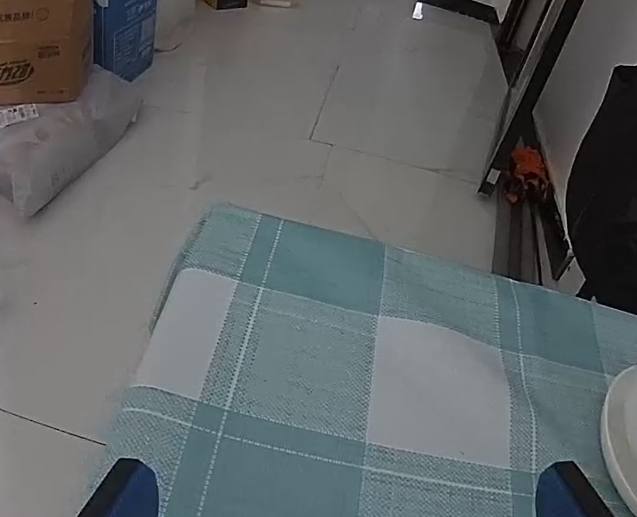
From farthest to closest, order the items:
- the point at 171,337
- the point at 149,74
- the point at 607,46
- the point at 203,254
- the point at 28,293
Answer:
the point at 149,74
the point at 607,46
the point at 28,293
the point at 203,254
the point at 171,337

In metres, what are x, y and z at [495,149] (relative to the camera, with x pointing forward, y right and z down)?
(1.113, 0.373, -0.239)

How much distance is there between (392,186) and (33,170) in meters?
0.69

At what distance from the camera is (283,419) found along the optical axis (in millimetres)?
227

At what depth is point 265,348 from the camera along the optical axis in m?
0.25

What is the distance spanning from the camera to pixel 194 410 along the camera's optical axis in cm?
22.1

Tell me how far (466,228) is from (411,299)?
2.654ft

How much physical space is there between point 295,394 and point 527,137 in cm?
124.4

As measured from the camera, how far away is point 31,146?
83.1cm

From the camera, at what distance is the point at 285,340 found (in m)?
0.26

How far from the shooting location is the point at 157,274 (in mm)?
841

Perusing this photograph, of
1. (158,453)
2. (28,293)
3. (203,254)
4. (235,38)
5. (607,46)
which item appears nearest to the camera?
(158,453)

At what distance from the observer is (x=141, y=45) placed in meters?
1.22

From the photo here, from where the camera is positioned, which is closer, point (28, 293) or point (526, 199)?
point (28, 293)

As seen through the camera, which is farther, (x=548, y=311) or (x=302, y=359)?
(x=548, y=311)

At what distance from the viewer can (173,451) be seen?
0.20m

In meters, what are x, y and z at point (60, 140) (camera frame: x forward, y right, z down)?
(0.879, -0.452, -0.218)

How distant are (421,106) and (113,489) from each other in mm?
1448

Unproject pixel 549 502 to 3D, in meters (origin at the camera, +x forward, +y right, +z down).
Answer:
(0.097, 0.047, 0.049)

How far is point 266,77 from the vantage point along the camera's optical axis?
1.38 metres

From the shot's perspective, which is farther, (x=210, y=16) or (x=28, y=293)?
(x=210, y=16)

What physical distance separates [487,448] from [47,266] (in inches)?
30.34

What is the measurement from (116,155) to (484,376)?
3.115 ft
